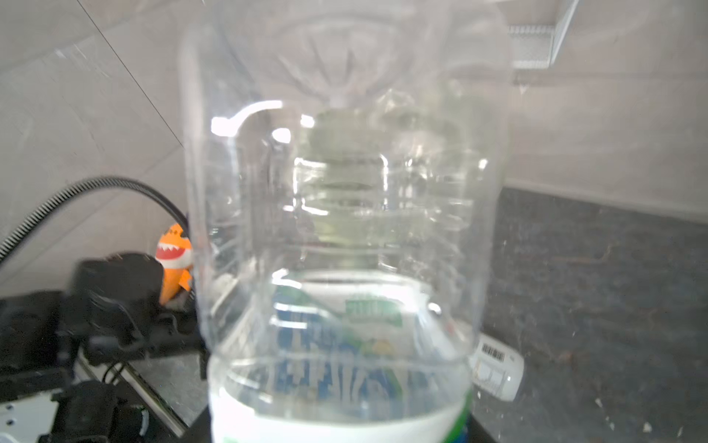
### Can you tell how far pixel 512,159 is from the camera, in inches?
It's about 22.6 in away.

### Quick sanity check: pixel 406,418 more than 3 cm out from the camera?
yep

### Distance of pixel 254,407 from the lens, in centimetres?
Close to 6.8 cm.

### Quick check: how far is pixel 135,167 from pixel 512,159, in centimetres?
89.4 cm or so.

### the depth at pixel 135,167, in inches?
Around 23.6 in.

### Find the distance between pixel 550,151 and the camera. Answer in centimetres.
Maybe 52.6 cm.

